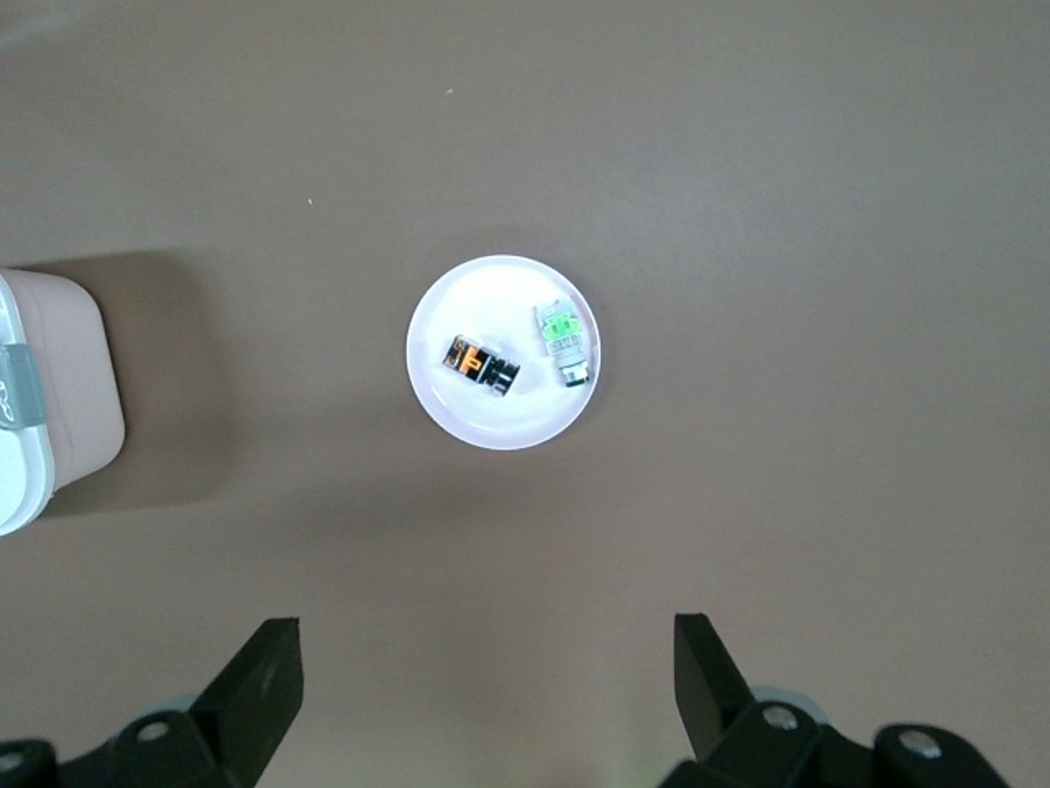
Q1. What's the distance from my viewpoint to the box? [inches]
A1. 20.6 inches.

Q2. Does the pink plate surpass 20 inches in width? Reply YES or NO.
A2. NO.

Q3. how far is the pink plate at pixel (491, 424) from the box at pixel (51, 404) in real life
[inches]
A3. 14.8 inches.

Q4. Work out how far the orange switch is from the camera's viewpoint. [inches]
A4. 23.0 inches.

